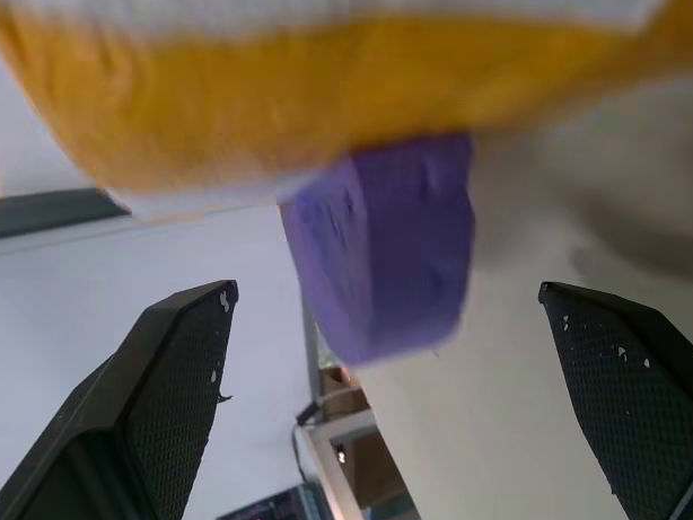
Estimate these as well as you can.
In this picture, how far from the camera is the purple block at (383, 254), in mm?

~90 mm.

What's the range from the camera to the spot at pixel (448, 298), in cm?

~10.1 cm.

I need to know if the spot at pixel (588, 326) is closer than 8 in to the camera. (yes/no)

Yes.

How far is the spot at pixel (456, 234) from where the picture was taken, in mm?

~94 mm.

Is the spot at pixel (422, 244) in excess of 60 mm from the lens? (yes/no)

Yes.

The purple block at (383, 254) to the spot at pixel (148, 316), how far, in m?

~0.045 m.

